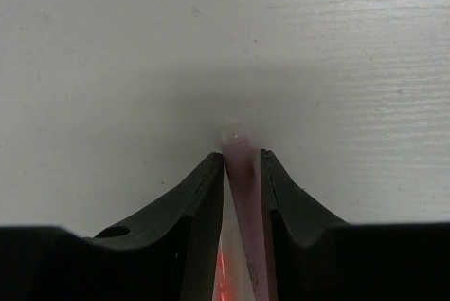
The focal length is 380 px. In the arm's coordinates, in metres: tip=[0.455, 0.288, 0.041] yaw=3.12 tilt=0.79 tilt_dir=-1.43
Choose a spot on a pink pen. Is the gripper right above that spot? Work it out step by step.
Pink pen: pixel (244, 207)
Going straight down, the gripper lands at: (244, 156)
Gap right in the image: about -0.002 m
Gap up in the image: about -0.023 m
Image right, in the arm's axes = (cos(yaw), sin(yaw)) = (cos(3.12), sin(3.12)) = (-1.000, 0.022)
Image up, in the arm's axes = (-sin(yaw), cos(yaw)) = (-0.022, -1.000)
Move = gap right * image right + gap up * image up = -0.002 * (-1.000, 0.022) + (-0.023) * (-0.022, -1.000) = (0.003, 0.023) m
Target = tip + move = (0.455, 0.288) + (0.003, 0.023) = (0.458, 0.311) m
Distance to move = sqrt(0.003^2 + 0.023^2) = 0.023 m
Lined up (within 0.02 m)? 0.023 >= 0.02, so no
